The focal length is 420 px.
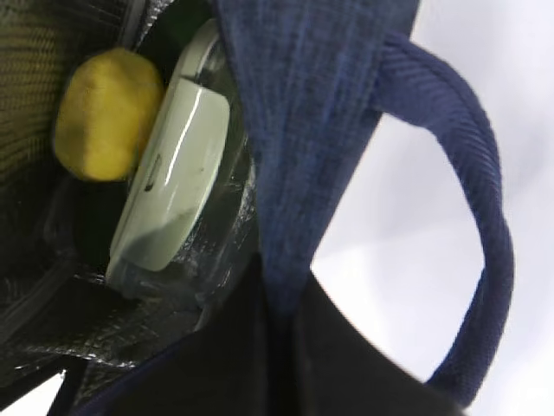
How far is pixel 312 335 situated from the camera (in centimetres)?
7.8

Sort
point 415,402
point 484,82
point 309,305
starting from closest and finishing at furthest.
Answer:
point 415,402 < point 309,305 < point 484,82

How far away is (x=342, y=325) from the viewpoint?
8.1cm

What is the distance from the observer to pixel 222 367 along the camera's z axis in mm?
67

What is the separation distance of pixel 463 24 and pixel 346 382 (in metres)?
0.31

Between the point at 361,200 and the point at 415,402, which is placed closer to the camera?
the point at 415,402

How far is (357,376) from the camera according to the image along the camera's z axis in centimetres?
6.5

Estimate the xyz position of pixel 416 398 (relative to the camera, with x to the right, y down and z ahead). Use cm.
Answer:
(1.9, 2.8, 5.9)

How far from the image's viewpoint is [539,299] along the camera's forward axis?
32.8 cm

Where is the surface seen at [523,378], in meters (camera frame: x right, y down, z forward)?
(0.191, 0.145, 0.333)

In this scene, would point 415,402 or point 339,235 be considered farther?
point 339,235

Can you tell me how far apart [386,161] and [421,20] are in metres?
0.10

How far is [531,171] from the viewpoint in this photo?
317 millimetres

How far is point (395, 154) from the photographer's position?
0.31 meters

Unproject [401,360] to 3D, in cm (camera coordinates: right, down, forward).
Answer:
(9.4, 12.8, 32.7)

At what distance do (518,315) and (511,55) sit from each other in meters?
0.19

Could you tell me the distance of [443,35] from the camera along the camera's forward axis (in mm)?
303

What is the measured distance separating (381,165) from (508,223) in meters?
0.11

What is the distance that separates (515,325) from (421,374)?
81mm

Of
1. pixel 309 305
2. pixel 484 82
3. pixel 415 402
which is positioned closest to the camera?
pixel 415 402

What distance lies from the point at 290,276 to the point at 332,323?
0.02 metres

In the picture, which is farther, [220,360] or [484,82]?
[484,82]

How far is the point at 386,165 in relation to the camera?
31.1cm
